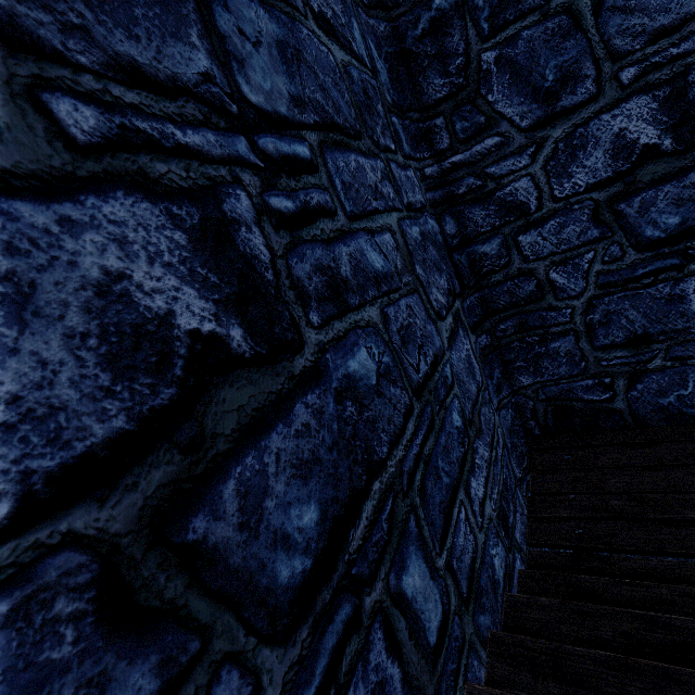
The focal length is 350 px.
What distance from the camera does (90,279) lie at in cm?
72

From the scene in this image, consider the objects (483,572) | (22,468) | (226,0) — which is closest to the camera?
(22,468)

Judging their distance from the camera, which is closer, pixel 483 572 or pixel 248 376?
pixel 248 376

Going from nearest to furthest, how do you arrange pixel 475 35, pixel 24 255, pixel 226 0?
pixel 24 255, pixel 226 0, pixel 475 35

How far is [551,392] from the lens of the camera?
376 centimetres

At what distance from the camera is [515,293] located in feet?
11.7

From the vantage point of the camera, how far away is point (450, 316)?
9.43 feet

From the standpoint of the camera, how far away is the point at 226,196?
1.09 metres

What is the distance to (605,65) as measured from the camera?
2.69 m

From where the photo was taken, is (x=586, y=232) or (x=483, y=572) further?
(x=586, y=232)

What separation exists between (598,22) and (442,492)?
11.8 ft

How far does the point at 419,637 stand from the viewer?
142 cm

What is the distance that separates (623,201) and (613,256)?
0.46 m

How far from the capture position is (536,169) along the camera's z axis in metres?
3.11

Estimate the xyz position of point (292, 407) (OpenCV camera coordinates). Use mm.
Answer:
(-177, 194, 1120)

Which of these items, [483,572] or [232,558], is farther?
[483,572]

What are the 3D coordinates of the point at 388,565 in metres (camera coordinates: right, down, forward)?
(0.16, 0.85, 1.35)

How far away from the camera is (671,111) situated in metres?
2.62

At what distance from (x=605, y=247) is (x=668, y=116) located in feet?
3.22

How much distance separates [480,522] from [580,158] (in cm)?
305

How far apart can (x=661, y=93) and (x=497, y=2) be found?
147cm

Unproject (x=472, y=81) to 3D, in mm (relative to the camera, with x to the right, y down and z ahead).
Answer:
(1112, -2355, 3082)

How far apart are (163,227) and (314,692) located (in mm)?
1297
